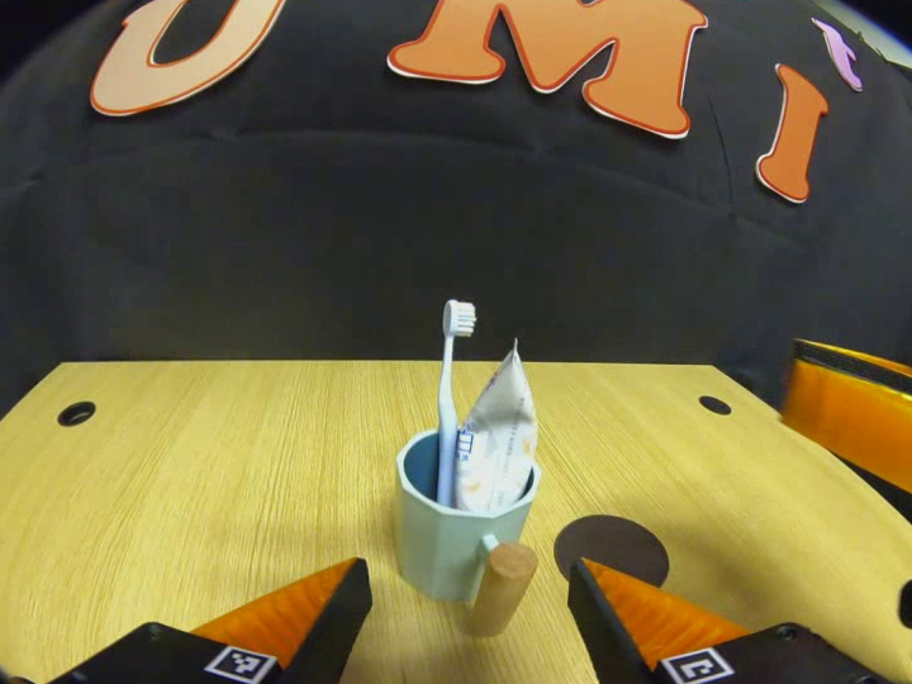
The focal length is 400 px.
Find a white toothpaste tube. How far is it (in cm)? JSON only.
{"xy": [499, 436], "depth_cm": 20.8}
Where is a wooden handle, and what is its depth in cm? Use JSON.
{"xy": [502, 585], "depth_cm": 16.2}
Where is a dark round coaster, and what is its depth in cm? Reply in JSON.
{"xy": [611, 546], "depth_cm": 29.4}
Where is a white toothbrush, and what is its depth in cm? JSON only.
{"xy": [447, 432], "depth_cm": 22.0}
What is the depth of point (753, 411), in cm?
57.1
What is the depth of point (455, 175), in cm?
39.4
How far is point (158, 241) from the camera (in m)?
0.338
